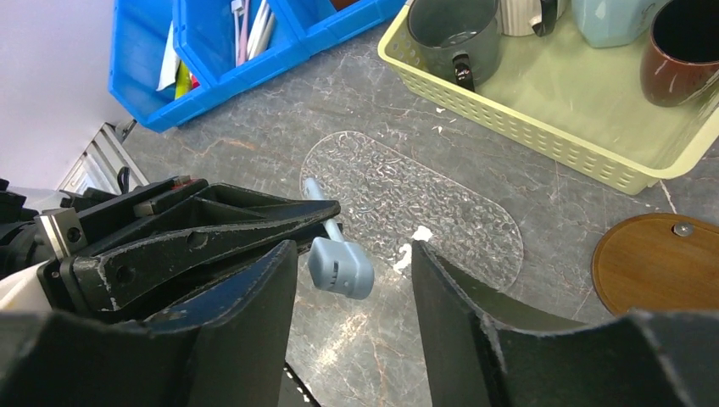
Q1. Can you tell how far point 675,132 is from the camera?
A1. About 32.9 cm

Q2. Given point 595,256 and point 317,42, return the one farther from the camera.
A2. Point 317,42

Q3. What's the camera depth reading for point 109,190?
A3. About 66.7 cm

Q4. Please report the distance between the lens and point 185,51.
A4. About 49.9 cm

